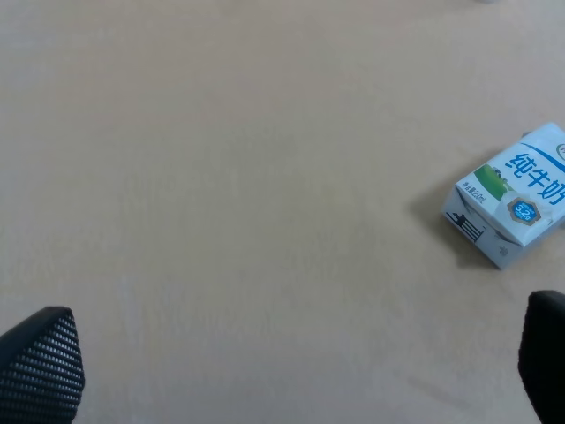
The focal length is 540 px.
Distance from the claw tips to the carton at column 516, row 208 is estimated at 30.0 centimeters.
